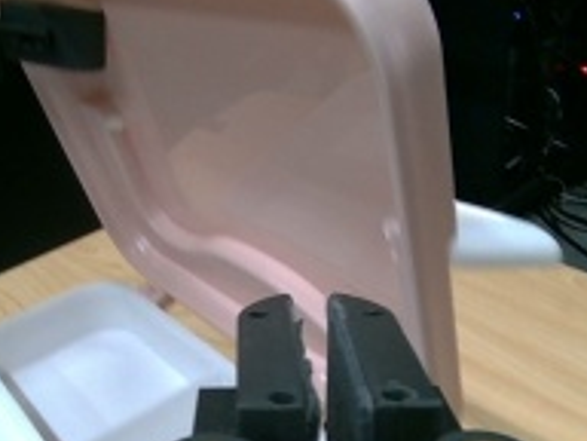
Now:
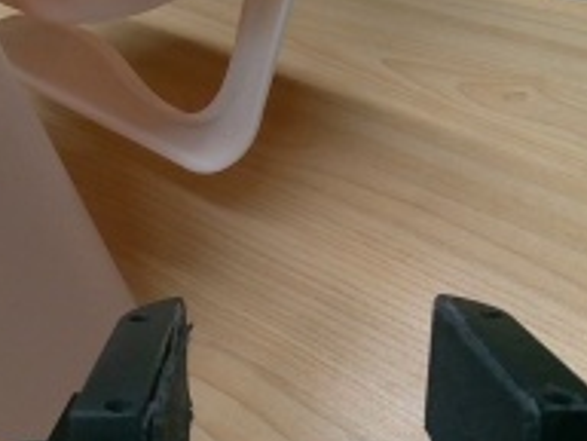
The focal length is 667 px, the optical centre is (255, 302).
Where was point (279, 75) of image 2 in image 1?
out of view
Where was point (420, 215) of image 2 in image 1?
out of view
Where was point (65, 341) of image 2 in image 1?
out of view
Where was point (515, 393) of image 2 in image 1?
on the gripper
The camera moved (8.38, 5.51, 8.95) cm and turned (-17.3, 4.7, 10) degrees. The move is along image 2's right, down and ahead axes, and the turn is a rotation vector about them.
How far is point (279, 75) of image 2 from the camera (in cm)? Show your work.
Match in image 1: out of view, so can't triangulate
Estimated depth ≈ 31.0 cm
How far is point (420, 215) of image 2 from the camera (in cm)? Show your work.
Match in image 1: out of view, so can't triangulate
Estimated depth ≈ 24.1 cm
